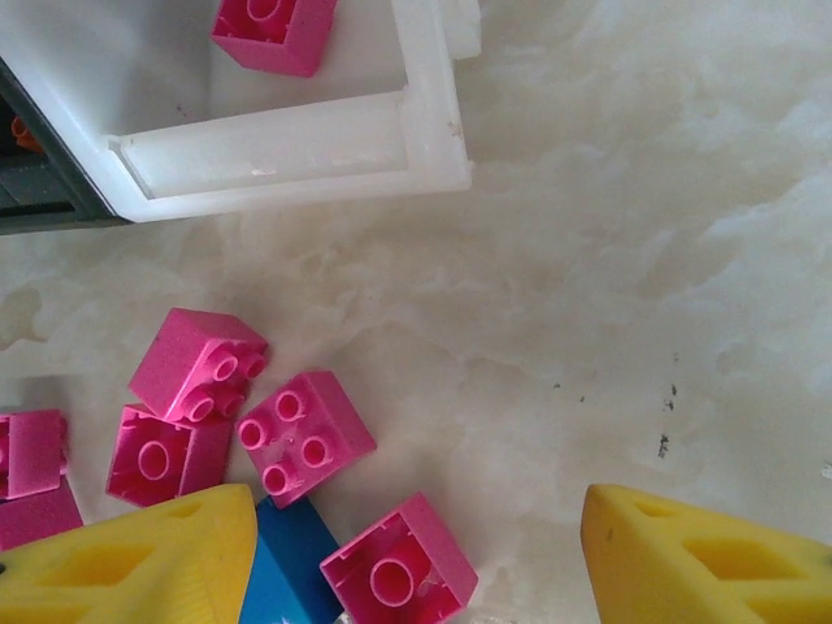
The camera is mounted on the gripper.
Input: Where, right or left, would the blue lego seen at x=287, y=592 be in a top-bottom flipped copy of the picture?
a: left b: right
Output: a
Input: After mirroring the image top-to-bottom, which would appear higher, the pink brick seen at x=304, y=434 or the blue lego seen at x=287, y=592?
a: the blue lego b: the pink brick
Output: a
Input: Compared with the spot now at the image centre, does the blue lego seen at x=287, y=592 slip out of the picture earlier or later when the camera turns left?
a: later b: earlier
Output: a
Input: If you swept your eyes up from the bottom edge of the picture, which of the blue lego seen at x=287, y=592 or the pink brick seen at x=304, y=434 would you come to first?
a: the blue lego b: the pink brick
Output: a
